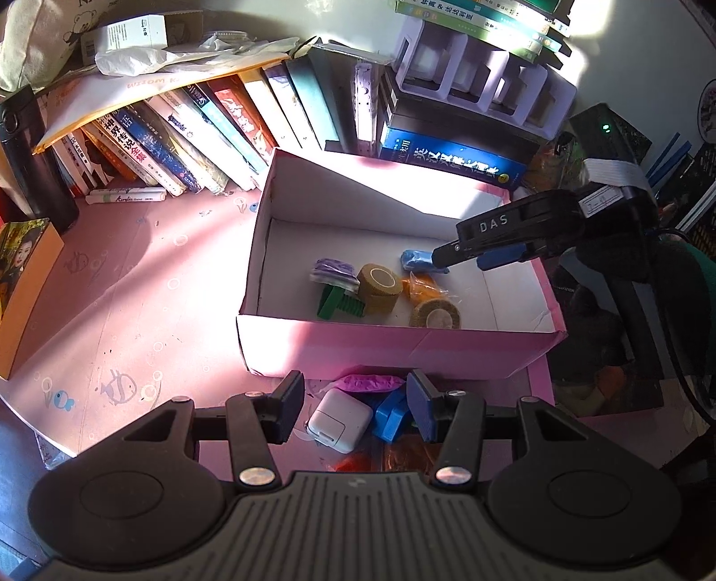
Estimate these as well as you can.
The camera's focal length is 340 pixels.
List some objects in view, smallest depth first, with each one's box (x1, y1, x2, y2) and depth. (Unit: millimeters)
purple plastic packet: [325, 375, 405, 393], 272 mm
book: [396, 0, 541, 63], 285 mm
book: [97, 114, 185, 196], 293 mm
book: [82, 121, 158, 186], 297 mm
book: [264, 63, 321, 149], 304 mm
book: [111, 108, 202, 193], 305 mm
book: [183, 84, 268, 173], 308 mm
book: [285, 55, 339, 149], 308 mm
book: [146, 91, 255, 191], 311 mm
book: [238, 69, 301, 151], 314 mm
book: [207, 77, 277, 163], 315 mm
tape roll: [409, 299, 460, 329], 330 mm
tape roll: [358, 263, 403, 314], 332 mm
book: [82, 126, 137, 181], 374 mm
blue plastic packet: [401, 249, 449, 274], 376 mm
book: [130, 101, 229, 194], 388 mm
pink cardboard box: [237, 150, 566, 379], 398 mm

